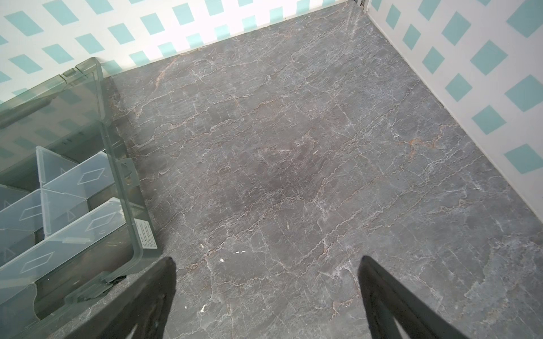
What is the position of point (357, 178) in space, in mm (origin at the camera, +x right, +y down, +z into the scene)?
(116, 20, 243)

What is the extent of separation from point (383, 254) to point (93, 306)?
330 mm

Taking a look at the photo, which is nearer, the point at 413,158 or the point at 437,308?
the point at 437,308

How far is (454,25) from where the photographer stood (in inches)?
10.74

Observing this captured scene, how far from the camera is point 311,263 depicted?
0.696ft

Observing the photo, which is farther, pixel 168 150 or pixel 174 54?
pixel 174 54

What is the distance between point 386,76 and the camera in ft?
0.99

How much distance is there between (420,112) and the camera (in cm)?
27.0

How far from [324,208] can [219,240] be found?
0.13 metres

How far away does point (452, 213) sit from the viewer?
21.7 centimetres

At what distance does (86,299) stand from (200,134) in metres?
0.21

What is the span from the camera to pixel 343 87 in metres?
0.30

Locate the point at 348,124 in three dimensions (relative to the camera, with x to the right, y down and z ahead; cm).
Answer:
(11.8, -5.1, 27.5)

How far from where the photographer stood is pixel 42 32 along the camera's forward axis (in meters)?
0.32

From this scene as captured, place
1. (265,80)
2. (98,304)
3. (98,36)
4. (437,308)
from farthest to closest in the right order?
(98,36) > (265,80) > (98,304) > (437,308)

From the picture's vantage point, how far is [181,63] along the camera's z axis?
1.186 feet

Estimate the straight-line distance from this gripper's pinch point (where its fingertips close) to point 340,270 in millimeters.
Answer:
151

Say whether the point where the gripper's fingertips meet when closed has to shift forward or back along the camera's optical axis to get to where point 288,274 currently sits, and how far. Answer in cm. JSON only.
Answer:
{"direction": "forward", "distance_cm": 11.6}

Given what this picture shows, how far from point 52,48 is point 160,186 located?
33.7 centimetres

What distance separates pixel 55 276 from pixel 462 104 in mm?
599

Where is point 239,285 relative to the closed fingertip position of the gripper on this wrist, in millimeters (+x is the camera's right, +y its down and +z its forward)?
(-30, 78, 116)

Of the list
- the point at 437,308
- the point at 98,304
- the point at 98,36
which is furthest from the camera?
the point at 98,36

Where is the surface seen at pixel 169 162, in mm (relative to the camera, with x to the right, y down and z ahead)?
(-144, 0, 281)

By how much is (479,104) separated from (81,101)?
25.30 inches

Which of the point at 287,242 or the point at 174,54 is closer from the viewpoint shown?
the point at 287,242

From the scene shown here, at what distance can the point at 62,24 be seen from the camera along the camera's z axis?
1.052ft

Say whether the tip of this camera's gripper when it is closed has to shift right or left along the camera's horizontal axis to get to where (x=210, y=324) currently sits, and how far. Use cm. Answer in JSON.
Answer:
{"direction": "left", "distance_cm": 5.8}
